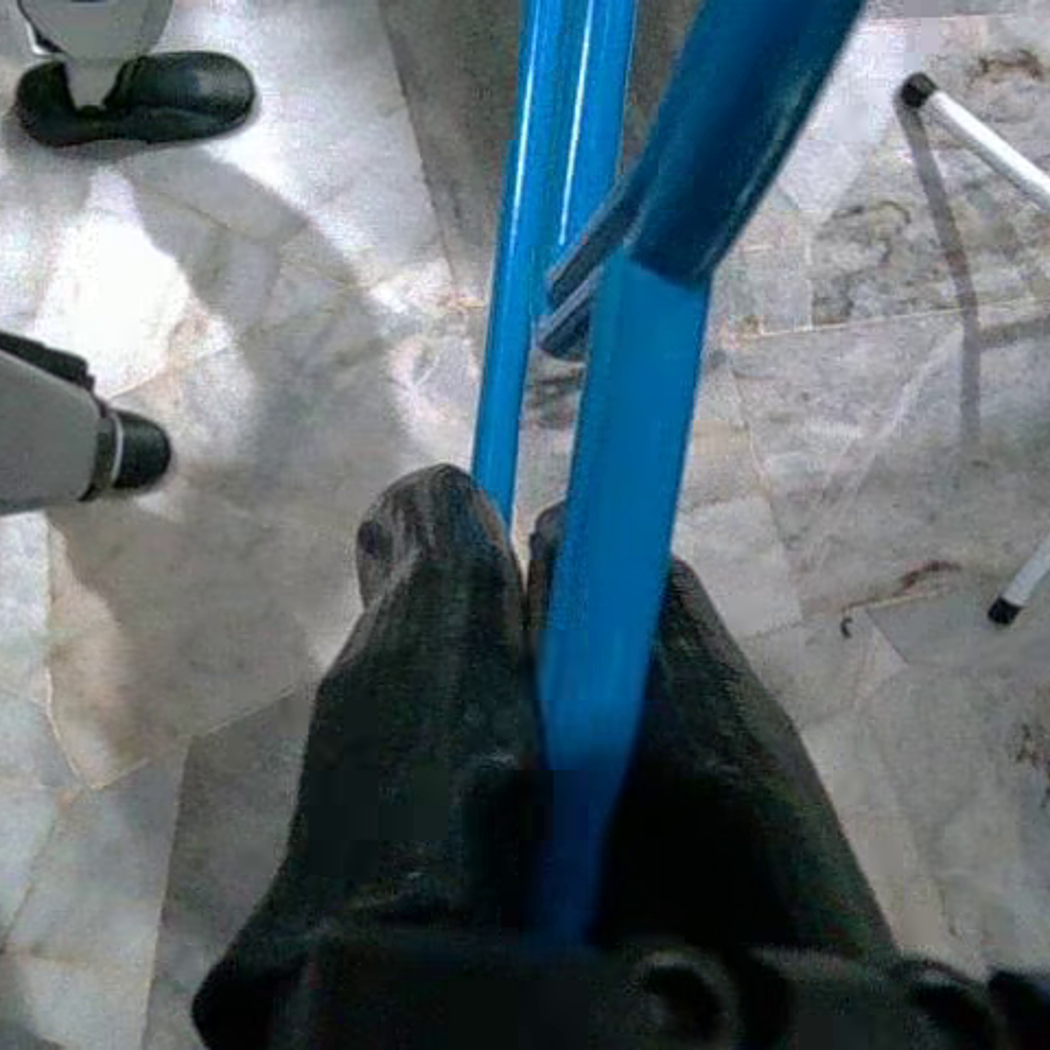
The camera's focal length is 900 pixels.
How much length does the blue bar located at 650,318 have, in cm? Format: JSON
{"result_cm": 4.3}
